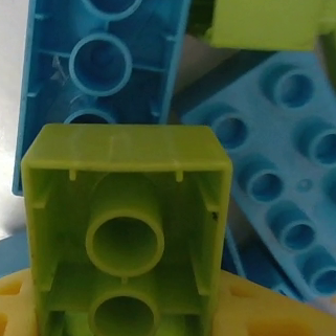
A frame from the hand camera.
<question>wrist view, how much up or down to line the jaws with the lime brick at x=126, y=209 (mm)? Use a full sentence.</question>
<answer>The up/down offset of the lime brick at x=126, y=209 from the tool axis, in the end effector's frame, is 35 millimeters up.</answer>
